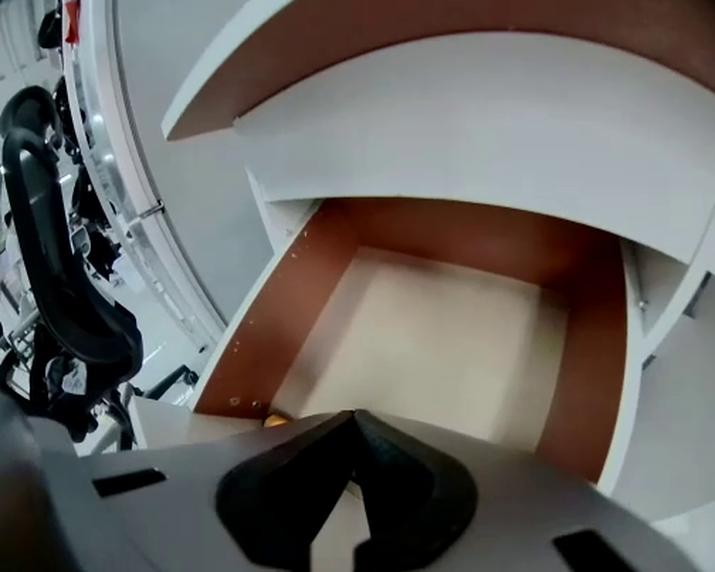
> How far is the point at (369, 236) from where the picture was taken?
29.2 cm
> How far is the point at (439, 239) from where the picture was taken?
24.1 cm
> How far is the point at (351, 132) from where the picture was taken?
11.2 cm
